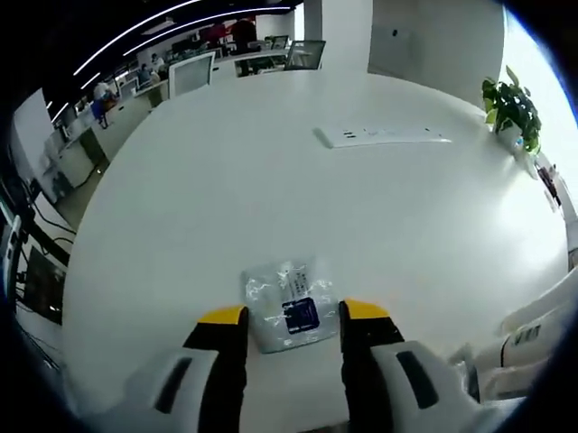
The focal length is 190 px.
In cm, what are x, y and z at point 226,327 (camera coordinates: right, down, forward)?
(-3.3, 5.4, 7.8)

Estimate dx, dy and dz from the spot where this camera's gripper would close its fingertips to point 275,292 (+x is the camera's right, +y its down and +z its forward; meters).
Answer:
(-0.009, 0.003, 0.003)

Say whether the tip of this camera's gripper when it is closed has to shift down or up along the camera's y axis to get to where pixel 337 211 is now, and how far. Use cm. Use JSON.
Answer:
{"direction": "up", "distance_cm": 5.5}

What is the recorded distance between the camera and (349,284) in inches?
5.07

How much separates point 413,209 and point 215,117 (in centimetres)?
36.8

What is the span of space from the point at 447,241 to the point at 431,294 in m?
0.063

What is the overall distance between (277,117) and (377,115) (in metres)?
0.193

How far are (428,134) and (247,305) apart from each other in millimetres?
395

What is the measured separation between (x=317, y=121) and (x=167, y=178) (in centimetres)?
24.2

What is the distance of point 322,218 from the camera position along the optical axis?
0.165m

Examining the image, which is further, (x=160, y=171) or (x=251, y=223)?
(x=160, y=171)

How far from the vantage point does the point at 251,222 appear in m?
0.165

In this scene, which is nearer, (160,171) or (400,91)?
(160,171)

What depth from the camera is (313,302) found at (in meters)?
0.122

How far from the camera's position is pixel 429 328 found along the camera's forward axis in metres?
0.099

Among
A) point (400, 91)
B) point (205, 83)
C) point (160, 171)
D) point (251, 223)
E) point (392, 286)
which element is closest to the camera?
point (392, 286)

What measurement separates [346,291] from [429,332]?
80 mm

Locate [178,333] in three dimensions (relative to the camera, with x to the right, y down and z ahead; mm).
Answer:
(-87, 89, 106)

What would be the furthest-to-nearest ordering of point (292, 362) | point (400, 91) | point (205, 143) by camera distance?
point (400, 91)
point (205, 143)
point (292, 362)

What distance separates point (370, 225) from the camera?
6.22 inches

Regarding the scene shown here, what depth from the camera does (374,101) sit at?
14.12 inches

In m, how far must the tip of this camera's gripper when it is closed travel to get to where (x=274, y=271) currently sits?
0.019

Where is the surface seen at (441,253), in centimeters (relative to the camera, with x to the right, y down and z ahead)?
(13.8, 3.5, 13.5)

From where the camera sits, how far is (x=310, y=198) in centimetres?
18.0

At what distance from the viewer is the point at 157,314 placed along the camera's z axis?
113 millimetres

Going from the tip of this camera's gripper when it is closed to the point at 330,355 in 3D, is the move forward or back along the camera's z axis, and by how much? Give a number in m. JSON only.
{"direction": "back", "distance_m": 0.025}
